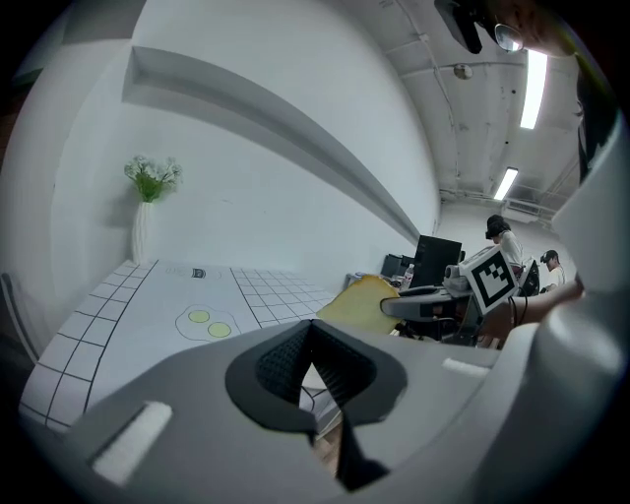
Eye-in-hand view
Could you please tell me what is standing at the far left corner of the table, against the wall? It is a white vase holding green stems with small white flowers.
Now determine: point (339,252) or the bread located at (359,301), which is farther from the camera? Point (339,252).
How far apart, point to point, are point (339,252) and point (380,228)? In m, please. ~0.589 m.
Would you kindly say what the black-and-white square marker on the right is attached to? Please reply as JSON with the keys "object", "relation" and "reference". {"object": "black-and-white square marker", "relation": "on", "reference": "grey gripper device"}
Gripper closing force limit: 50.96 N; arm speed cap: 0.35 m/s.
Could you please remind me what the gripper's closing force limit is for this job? 50.96 N
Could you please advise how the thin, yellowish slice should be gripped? Gently by the edge, without squeezing hard.
